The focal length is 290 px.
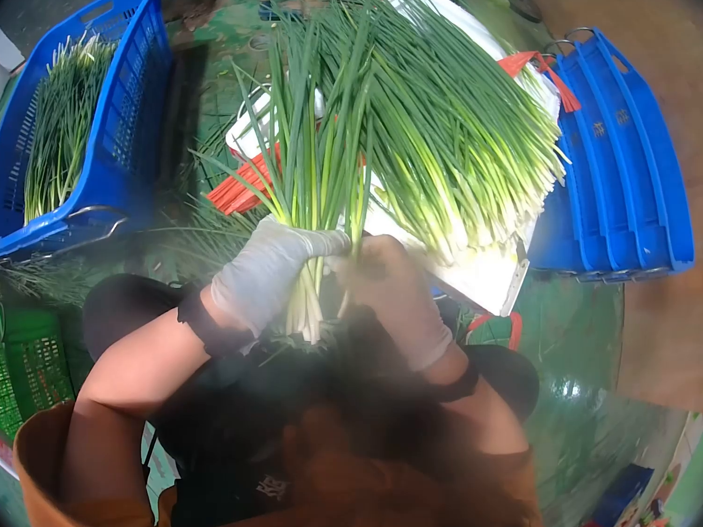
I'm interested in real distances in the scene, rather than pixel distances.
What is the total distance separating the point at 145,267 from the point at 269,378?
53.5 cm

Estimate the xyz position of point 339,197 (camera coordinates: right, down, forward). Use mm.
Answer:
(-12, -63, 272)

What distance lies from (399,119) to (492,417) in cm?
36.5

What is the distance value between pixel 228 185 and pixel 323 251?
15.2 centimetres

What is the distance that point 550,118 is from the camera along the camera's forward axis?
45.7 centimetres

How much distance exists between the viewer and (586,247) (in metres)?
0.50

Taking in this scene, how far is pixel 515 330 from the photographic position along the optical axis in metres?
0.77

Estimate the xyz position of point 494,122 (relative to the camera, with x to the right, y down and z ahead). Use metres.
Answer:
(0.227, -0.225, 0.378)

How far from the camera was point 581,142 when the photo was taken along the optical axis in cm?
46.8

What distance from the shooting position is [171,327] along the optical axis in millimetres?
199

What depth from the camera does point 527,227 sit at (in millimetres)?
363

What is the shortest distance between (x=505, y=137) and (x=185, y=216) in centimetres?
73.5

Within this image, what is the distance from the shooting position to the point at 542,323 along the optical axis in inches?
32.68

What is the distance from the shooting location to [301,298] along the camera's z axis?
268 millimetres

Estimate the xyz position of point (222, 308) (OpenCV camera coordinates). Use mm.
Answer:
(-102, 35, 210)

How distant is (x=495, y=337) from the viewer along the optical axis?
77.5 centimetres
